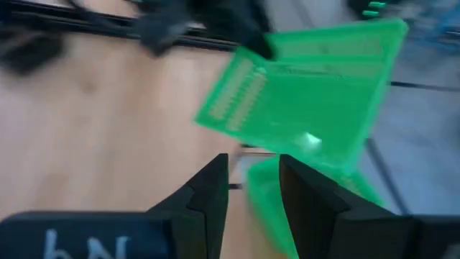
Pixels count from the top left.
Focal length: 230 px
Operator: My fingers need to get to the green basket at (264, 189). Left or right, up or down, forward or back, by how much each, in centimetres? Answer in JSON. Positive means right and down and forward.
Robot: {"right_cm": 3.4, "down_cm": 12.0, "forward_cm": 15.5}
